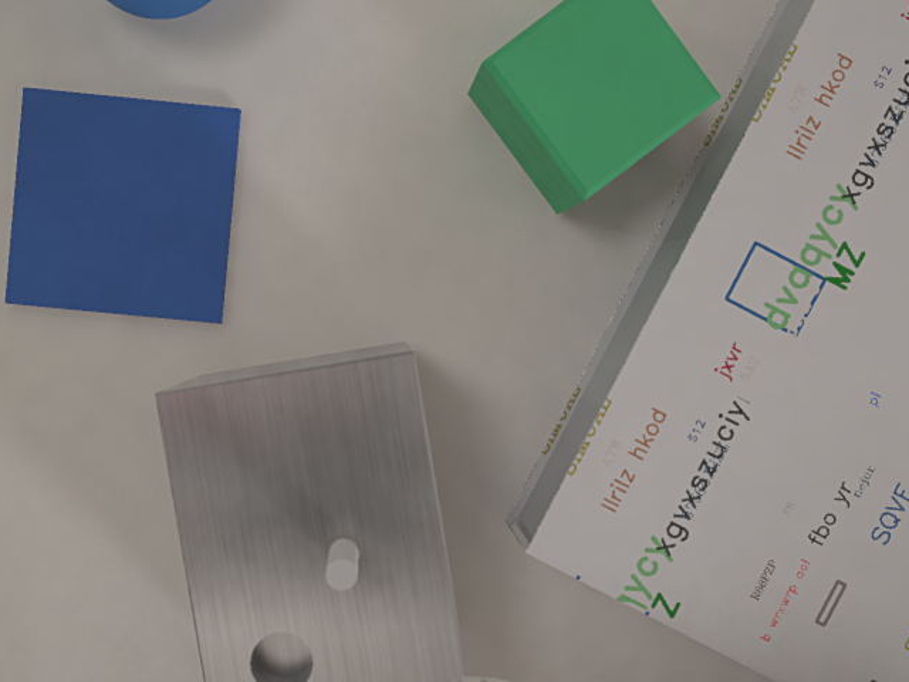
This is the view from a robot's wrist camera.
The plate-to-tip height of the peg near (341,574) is 0.6 inches.
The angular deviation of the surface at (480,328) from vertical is 90 degrees.
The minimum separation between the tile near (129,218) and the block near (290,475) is 0.4 inches.
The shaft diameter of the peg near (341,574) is 0.2 inches.
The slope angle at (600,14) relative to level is 0 degrees.
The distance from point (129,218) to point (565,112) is 3.9 inches.
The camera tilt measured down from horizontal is 85 degrees.
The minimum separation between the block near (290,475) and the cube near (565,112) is 1.8 inches.
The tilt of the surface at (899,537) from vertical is 90 degrees.
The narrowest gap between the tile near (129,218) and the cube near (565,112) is 2.0 inches.
